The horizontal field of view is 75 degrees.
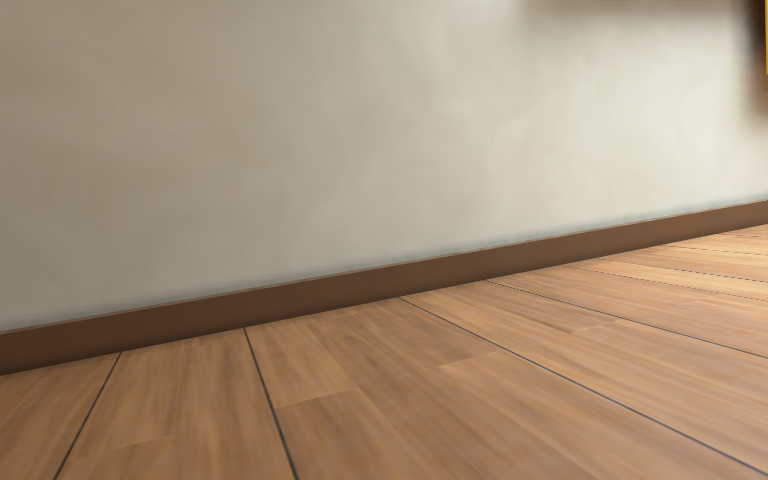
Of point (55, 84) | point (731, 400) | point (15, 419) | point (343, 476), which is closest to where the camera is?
point (343, 476)

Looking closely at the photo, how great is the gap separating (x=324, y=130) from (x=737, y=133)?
1.62 m

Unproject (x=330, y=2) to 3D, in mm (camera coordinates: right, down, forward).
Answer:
(-144, -641, 1351)

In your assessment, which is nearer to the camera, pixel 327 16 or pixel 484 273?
pixel 327 16

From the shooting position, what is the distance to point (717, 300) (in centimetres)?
105.0

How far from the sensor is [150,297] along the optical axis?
1249 mm

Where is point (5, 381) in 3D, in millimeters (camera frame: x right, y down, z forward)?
(-794, 297, 1049)

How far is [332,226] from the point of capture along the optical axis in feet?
4.58

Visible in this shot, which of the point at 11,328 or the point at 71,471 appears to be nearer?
the point at 71,471

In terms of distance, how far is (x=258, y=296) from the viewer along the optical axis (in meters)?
1.27

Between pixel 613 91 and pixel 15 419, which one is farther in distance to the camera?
pixel 613 91

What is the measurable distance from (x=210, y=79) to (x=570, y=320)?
1026mm

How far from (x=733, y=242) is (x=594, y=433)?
54.52 inches

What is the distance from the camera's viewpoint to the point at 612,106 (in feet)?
5.59

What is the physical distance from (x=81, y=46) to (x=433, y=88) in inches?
35.54

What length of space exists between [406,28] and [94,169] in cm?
90.3

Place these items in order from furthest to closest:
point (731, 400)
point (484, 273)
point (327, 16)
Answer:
point (484, 273)
point (327, 16)
point (731, 400)

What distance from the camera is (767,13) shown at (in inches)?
70.22

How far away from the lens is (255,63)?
129.5cm

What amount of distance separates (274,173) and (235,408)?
0.71 metres

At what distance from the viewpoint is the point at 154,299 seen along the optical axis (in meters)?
1.25

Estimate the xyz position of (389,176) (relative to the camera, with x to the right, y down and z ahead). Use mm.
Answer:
(16, -183, 1444)

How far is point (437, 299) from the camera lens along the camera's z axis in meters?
1.33
